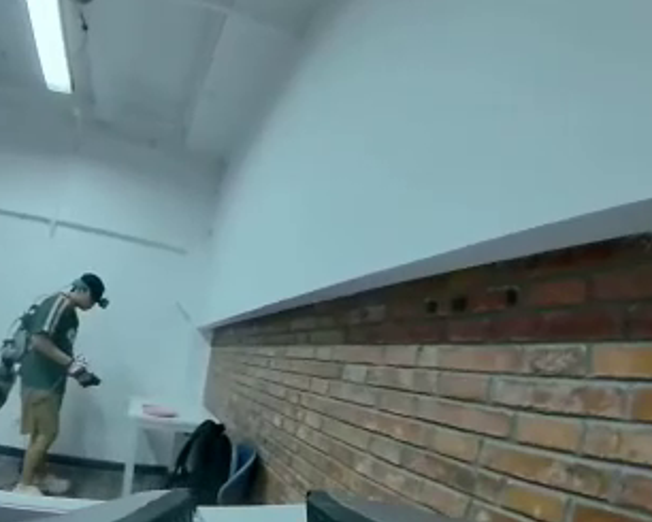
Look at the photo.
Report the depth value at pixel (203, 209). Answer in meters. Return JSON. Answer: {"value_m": 2.97}
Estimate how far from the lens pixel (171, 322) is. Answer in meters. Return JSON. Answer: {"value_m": 2.55}
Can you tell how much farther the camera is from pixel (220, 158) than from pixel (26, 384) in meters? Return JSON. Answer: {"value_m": 1.76}
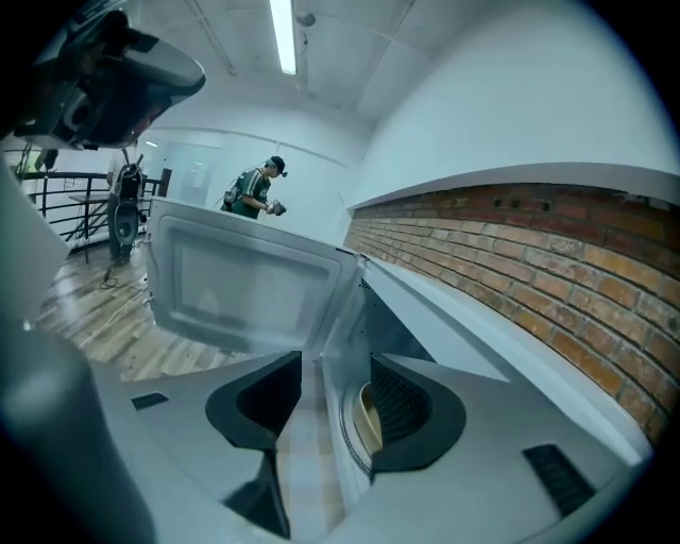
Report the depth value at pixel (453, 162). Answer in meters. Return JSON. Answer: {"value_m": 0.53}
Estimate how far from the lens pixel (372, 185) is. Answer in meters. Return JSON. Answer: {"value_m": 1.53}
